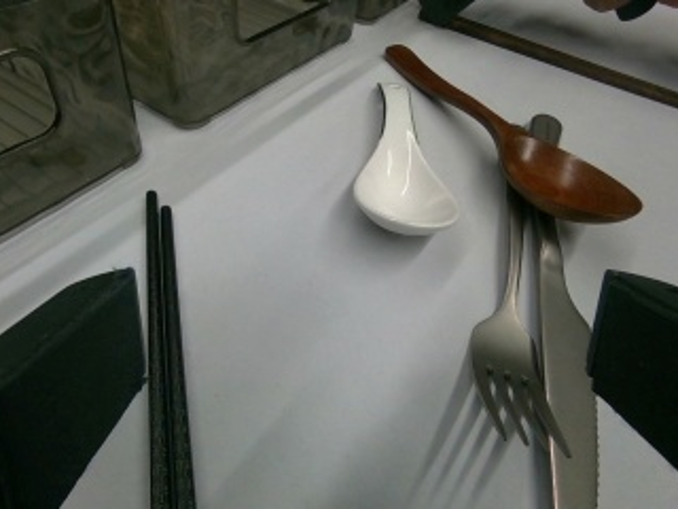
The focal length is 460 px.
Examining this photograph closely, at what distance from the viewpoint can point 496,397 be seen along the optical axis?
14.8 cm

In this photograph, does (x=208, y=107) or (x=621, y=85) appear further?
(x=621, y=85)

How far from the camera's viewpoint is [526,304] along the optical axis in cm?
17.7

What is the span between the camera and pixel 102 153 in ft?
0.599

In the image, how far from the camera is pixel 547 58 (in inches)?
12.40

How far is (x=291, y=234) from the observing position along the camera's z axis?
18.4 centimetres

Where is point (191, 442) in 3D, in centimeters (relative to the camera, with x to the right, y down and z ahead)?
(-4.2, 5.3, 12.8)

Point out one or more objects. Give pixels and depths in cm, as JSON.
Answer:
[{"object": "fork", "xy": [509, 350], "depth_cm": 16.1}]

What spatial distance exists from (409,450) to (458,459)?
14mm

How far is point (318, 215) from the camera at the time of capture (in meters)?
0.193

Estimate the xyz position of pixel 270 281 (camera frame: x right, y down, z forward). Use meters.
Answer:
(-0.025, 0.010, 0.168)

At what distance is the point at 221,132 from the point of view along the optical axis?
0.222m

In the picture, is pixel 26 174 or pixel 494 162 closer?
pixel 26 174

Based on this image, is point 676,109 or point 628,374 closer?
point 628,374

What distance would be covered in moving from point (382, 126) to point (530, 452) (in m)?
0.151

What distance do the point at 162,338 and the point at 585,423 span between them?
137 mm

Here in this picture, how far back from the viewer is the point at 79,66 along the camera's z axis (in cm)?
15.6

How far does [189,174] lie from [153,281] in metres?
0.059
